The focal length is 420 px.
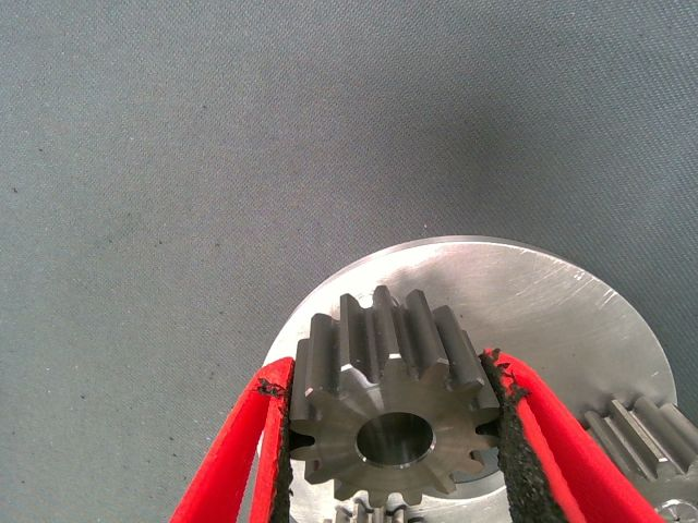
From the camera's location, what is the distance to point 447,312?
96 mm

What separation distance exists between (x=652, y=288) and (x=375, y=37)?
117 mm

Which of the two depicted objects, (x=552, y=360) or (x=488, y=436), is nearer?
(x=488, y=436)

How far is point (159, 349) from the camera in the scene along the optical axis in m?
0.15

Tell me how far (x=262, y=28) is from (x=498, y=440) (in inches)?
4.83

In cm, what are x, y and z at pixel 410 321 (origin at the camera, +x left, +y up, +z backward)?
(-1.2, -1.4, -8.9)

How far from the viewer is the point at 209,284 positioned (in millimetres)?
144

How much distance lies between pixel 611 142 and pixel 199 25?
0.13m

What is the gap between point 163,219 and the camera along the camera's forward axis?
139 mm

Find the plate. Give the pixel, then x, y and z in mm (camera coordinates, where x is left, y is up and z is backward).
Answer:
(544, 294), at (-57, -12, -125)

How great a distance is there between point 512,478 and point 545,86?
0.10 metres

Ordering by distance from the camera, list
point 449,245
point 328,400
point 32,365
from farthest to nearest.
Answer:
point 32,365, point 449,245, point 328,400

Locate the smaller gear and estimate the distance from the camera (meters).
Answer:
(387, 409), 0.079 meters

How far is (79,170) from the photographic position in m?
0.14

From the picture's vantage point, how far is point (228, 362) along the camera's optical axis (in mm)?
152

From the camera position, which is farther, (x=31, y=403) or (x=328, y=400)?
(x=31, y=403)

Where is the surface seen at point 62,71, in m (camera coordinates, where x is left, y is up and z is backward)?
(0.091, 0.057, -0.128)

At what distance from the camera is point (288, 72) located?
123mm

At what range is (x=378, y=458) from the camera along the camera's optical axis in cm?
8.5
